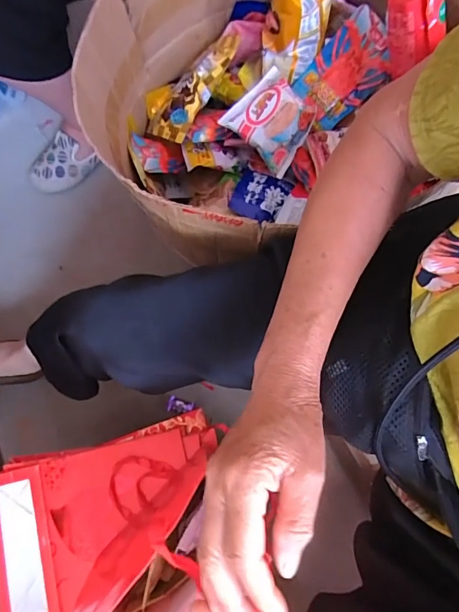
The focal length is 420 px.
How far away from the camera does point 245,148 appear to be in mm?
665

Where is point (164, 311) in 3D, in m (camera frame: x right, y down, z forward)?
(-0.058, 0.005, 0.376)

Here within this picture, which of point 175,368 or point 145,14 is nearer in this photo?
point 175,368

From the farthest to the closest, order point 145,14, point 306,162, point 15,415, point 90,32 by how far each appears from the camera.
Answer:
point 15,415 → point 306,162 → point 145,14 → point 90,32

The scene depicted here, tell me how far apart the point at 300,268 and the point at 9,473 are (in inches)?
18.86

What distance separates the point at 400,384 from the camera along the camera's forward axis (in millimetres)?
313

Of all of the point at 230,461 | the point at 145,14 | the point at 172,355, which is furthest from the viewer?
the point at 145,14

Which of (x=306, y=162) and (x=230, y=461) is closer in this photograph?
(x=230, y=461)

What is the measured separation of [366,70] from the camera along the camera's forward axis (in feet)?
2.103

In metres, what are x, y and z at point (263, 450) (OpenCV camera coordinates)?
(0.020, 0.087, 0.252)

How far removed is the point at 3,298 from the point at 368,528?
2.771 feet

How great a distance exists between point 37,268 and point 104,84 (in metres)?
0.426

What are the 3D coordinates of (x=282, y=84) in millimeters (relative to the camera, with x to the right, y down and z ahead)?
(78, -324, 621)

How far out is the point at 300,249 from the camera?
12.94 inches

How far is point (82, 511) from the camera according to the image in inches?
21.48

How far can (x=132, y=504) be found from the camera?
546 mm

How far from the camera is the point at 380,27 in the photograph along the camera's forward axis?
621mm

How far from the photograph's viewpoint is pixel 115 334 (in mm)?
370

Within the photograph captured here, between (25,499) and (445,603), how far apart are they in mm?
489

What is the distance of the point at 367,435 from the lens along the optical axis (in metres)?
0.336

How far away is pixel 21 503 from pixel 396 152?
0.589 metres

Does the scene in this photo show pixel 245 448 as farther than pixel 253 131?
No

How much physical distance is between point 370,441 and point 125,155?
0.497 metres
